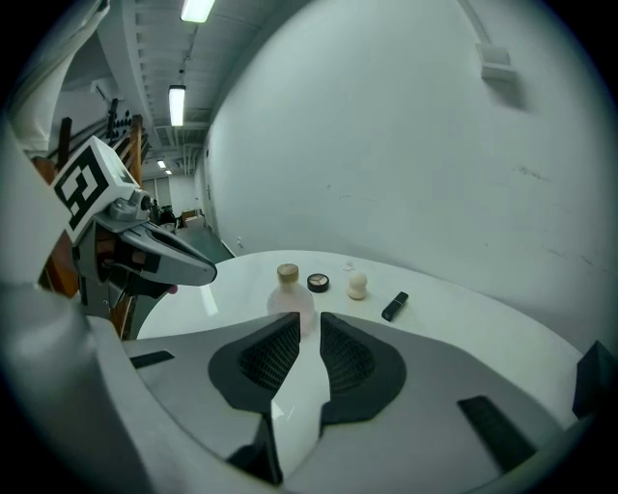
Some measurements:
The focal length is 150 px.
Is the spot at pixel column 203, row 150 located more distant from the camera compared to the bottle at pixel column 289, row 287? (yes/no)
Yes
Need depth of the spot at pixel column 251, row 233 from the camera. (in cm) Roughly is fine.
123 cm
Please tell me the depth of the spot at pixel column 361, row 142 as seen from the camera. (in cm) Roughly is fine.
38 cm
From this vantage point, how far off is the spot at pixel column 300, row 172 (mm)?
606 mm
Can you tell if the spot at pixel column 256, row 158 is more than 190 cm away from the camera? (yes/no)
No
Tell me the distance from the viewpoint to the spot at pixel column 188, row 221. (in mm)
4112 mm
